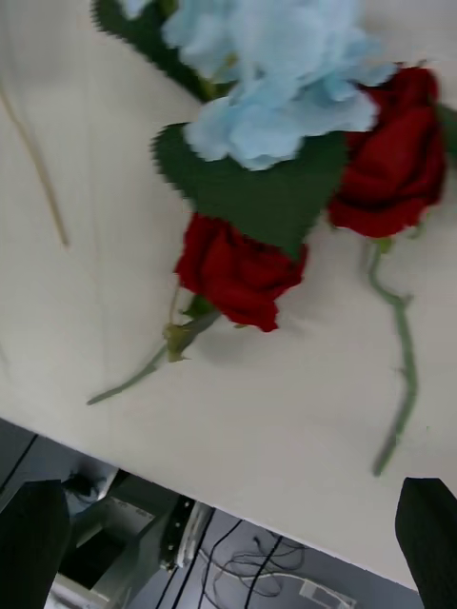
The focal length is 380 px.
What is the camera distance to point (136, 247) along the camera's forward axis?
318 mm

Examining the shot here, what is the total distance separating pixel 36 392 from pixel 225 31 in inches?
17.60

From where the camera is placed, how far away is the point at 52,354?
420 mm

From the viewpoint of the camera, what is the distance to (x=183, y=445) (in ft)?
1.317

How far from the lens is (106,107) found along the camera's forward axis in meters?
0.277

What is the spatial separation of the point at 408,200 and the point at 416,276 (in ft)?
0.261

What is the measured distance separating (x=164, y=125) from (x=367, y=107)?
0.157 m

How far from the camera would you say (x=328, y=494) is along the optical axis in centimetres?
35.3

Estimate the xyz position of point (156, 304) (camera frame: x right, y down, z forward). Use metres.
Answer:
(-0.060, -0.001, 0.336)

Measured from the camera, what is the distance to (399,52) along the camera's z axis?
20.3cm

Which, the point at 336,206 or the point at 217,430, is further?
the point at 217,430

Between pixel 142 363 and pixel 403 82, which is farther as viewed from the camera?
pixel 142 363

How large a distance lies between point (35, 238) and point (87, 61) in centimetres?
16.5

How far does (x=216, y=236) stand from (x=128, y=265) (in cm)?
12.2

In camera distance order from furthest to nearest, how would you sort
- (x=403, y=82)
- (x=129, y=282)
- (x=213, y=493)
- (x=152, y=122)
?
(x=213, y=493) > (x=129, y=282) > (x=152, y=122) > (x=403, y=82)

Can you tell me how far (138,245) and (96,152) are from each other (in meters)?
0.080

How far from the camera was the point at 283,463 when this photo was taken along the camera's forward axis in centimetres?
35.8

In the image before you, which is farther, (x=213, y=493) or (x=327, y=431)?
(x=213, y=493)

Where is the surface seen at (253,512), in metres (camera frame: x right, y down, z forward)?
(0.033, 0.225, 0.404)

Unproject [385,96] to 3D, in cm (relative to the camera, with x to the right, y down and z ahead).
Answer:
(7.5, -9.7, 17.2)

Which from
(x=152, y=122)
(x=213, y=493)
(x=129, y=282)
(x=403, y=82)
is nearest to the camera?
(x=403, y=82)

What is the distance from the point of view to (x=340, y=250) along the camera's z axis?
25.8 centimetres

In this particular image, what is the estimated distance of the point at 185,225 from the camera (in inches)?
11.53
